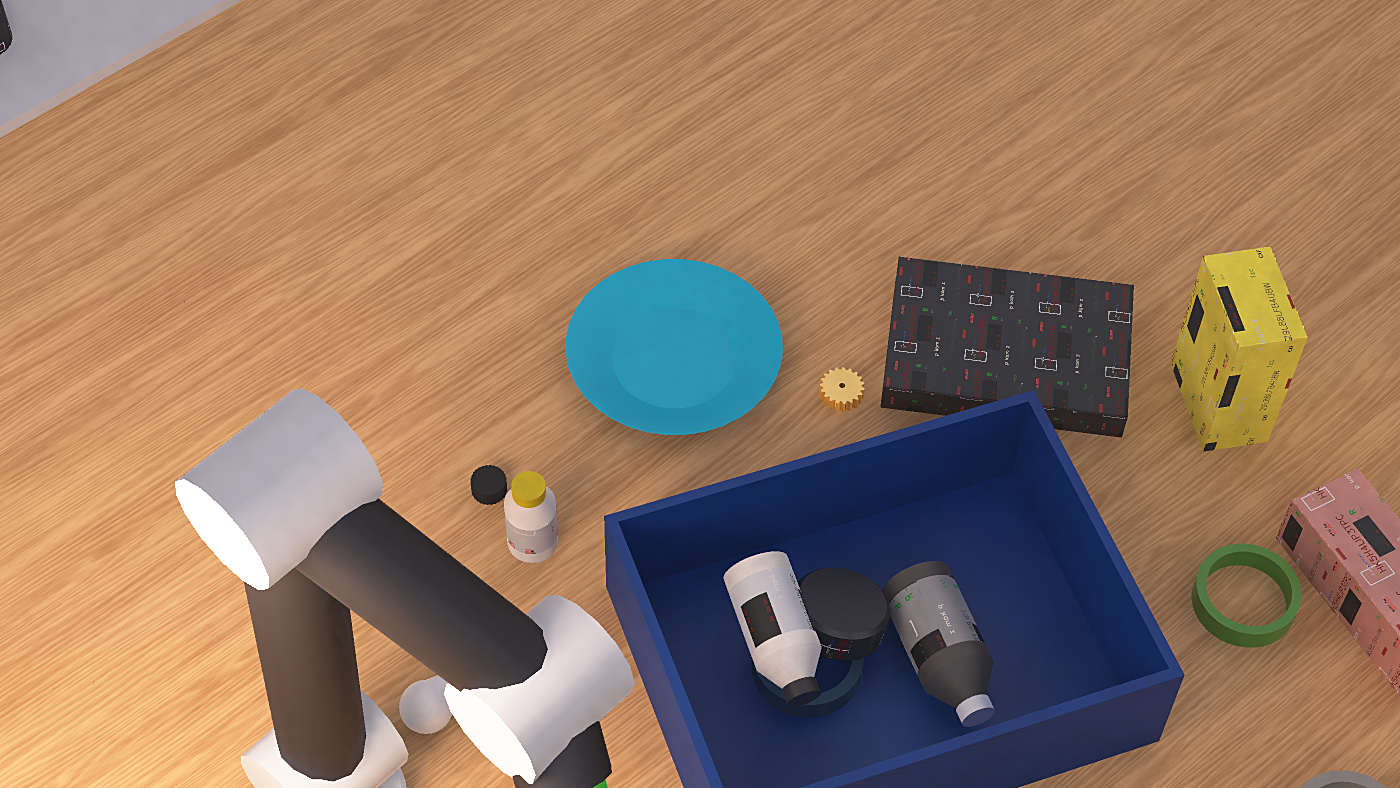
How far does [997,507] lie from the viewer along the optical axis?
7.196 feet

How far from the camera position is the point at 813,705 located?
2050mm

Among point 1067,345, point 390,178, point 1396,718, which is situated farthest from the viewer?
point 390,178

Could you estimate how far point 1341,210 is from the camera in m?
2.404

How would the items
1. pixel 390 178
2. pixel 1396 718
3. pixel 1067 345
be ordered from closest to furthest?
pixel 1396 718, pixel 1067 345, pixel 390 178

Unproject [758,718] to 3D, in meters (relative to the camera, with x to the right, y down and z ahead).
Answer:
(0.050, 0.279, 2.067)

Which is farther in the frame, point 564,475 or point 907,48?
point 907,48

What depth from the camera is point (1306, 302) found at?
7.668 feet

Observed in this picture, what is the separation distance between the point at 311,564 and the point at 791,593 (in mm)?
565

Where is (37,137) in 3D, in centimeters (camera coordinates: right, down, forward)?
(-66.9, -25.9, 242.9)

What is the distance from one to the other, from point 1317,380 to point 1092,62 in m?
0.441

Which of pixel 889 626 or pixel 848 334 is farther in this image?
pixel 848 334

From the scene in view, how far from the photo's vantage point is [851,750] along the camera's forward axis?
6.729 feet

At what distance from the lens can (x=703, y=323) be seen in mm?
2305

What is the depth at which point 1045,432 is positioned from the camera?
6.890 ft

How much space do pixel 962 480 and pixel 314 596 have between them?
0.758 metres

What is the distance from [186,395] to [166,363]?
4.3 cm

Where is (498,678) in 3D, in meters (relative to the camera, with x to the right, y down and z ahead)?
(-0.137, 0.193, 1.630)

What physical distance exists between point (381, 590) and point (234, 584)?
0.599 m

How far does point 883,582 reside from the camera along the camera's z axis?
2.146 metres

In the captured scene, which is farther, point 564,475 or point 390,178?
point 390,178

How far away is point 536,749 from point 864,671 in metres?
0.526

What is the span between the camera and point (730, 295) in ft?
7.577
